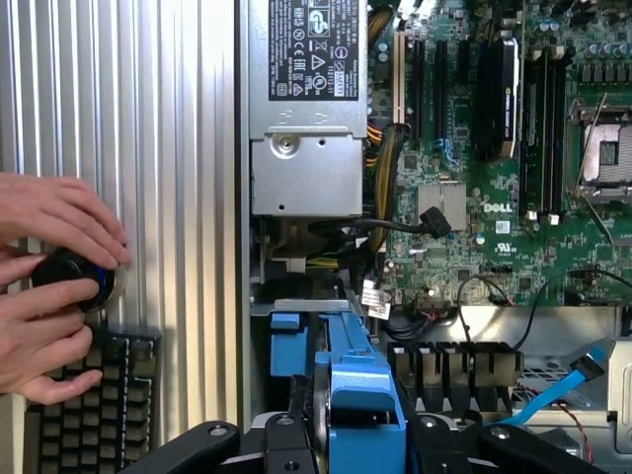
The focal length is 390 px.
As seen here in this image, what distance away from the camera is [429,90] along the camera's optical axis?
360mm

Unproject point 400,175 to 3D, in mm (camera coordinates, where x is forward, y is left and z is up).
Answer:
(366, -80, 62)

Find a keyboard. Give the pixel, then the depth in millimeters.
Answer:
(88, 421), 368 millimeters

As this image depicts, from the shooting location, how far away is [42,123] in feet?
1.282

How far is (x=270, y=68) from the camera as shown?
0.216m

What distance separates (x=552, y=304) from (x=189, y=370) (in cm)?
36.7

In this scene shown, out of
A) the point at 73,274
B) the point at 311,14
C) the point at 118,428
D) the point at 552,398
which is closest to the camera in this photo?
the point at 311,14

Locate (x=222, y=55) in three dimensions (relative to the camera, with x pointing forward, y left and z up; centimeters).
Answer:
(38.5, 9.2, 18.5)

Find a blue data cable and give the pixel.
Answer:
[569,384]

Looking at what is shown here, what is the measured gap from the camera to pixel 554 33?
35.3cm

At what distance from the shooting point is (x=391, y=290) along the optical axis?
37.2cm

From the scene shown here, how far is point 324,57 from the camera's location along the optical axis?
216 mm

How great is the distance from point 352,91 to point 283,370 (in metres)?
0.169

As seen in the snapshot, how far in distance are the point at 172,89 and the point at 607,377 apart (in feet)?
1.494

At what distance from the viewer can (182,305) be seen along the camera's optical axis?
398 mm

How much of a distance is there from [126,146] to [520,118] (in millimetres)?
360

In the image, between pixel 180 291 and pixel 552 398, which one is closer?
pixel 552 398

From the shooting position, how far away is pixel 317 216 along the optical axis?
22.9 cm

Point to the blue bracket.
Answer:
(360, 390)

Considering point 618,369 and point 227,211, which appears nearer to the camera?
point 618,369
